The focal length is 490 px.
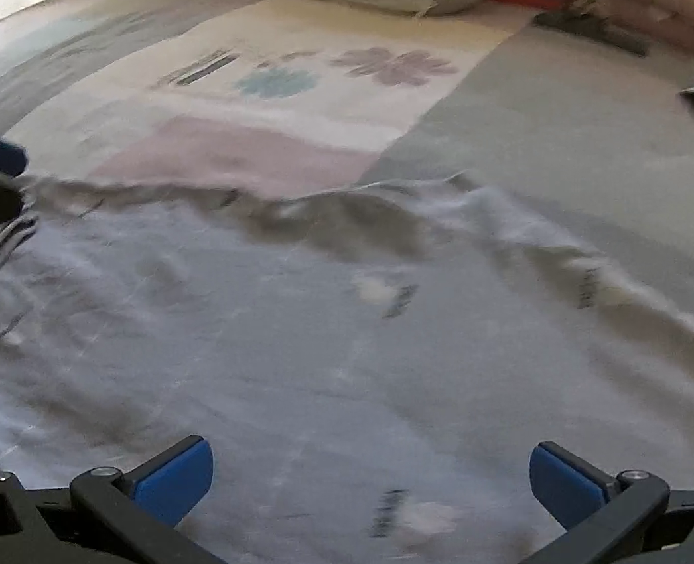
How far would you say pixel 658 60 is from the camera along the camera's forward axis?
51.8 centimetres

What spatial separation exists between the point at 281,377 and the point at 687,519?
5.69 inches

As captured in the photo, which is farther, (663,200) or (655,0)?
(655,0)

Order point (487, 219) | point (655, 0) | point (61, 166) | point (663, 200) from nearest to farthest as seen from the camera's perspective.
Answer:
1. point (487, 219)
2. point (663, 200)
3. point (61, 166)
4. point (655, 0)

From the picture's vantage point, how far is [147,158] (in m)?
0.308

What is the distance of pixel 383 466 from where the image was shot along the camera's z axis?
156 millimetres

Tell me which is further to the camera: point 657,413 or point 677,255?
point 677,255

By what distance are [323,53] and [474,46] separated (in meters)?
0.160

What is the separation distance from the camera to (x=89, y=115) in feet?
1.202

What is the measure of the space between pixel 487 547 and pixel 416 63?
413mm

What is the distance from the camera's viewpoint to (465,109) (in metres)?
0.353

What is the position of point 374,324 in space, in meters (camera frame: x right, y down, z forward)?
(0.011, 0.017, 0.198)

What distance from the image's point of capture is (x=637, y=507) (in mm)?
68

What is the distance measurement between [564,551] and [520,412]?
4.56 inches

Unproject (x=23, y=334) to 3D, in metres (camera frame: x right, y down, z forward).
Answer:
(-0.155, 0.021, 0.198)

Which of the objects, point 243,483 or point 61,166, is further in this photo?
point 61,166

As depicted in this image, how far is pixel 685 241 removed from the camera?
24.7cm

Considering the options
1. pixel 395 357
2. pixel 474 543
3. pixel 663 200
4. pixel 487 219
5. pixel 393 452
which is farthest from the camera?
pixel 663 200

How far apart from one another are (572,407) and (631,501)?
10.5cm

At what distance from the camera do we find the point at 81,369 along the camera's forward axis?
0.184m

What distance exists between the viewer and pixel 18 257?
9.22 inches

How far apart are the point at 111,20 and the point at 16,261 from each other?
0.585 metres

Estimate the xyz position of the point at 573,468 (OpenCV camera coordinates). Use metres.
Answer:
(0.055, 0.044, 0.104)
